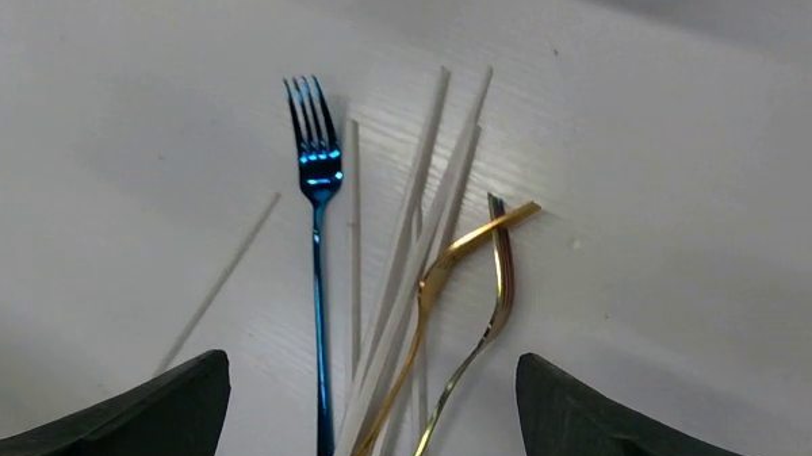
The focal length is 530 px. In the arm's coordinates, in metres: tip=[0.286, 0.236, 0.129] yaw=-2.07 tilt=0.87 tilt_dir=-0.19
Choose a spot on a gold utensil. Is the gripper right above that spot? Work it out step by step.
Gold utensil: at (431, 286)
Going straight down, the gripper lands at: (459, 324)
Gap right in the image ≈ -0.011 m
Gap up in the image ≈ 0.018 m
Image right, in the arm's axes = (cos(yaw), sin(yaw)) = (cos(-2.07), sin(-2.07)) = (-0.479, -0.878)
Image up, in the arm's axes = (-sin(yaw), cos(yaw)) = (0.878, -0.479)
Move = gap right × image right + gap up × image up = -0.011 × (-0.479, -0.878) + 0.018 × (0.878, -0.479) = (0.021, 0.001) m
Target = tip + move = (0.286, 0.236) + (0.021, 0.001) = (0.307, 0.237) m
Length of the move = √(0.021² + 0.001²) = 0.021 m
Lined up (within 0.02 m)? 0.021 ≥ 0.02, so no
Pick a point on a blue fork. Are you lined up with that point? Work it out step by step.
Blue fork: at (320, 158)
Going straight down, the gripper lands at: (459, 324)
Gap right in the image ≈ -0.069 m
Gap up in the image ≈ 0.080 m
Image right, in the arm's axes = (cos(yaw), sin(yaw)) = (cos(-2.07), sin(-2.07)) = (-0.479, -0.878)
Image up, in the arm's axes = (-sin(yaw), cos(yaw)) = (0.878, -0.479)
Move = gap right × image right + gap up × image up = -0.069 × (-0.479, -0.878) + 0.080 × (0.878, -0.479) = (0.103, 0.022) m
Target = tip + move = (0.286, 0.236) + (0.103, 0.022) = (0.389, 0.258) m
Length of the move = √(0.103² + 0.022²) = 0.105 m
Lined up (within 0.02 m)? 0.105 ≥ 0.02, so no
